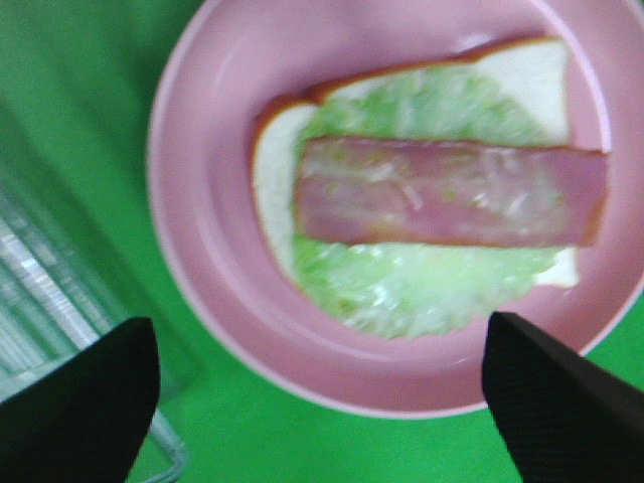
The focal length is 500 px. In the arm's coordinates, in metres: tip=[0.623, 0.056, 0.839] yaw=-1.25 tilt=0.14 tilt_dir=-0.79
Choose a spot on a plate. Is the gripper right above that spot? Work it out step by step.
Plate: at (245, 52)
Where the gripper would land: (291, 238)
Error right in the image ≈ -0.016 m
Error up in the image ≈ 0.069 m
Image right, in the arm's axes = (cos(yaw), sin(yaw)) = (cos(-1.25), sin(-1.25)) = (0.315, -0.949)
Image up, in the arm's axes = (-sin(yaw), cos(yaw)) = (0.949, 0.315)
Move = error right × image right + error up × image up = -0.016 × (0.315, -0.949) + 0.069 × (0.949, 0.315) = (0.060, 0.037) m
Goal = tip + move = (0.623, 0.056) + (0.060, 0.037) = (0.683, 0.093) m
Length of the move = √(0.060² + 0.037²) = 0.070 m
Lined up (within 0.02 m)? 0.070 ≥ 0.02, so no
